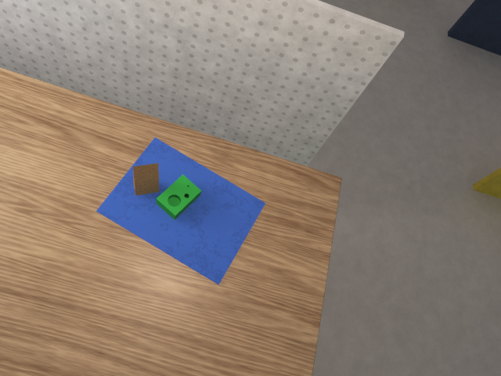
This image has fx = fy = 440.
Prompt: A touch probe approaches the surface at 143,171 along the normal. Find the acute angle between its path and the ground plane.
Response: 14 degrees

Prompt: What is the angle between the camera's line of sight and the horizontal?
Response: 63 degrees

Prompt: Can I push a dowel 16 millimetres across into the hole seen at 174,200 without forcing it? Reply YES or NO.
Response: YES

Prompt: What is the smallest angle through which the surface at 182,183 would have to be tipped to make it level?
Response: 0 degrees

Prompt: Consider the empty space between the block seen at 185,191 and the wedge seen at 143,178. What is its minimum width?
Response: 16 millimetres

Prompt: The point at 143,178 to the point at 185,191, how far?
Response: 110 millimetres

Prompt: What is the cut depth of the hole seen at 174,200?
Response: 15 millimetres

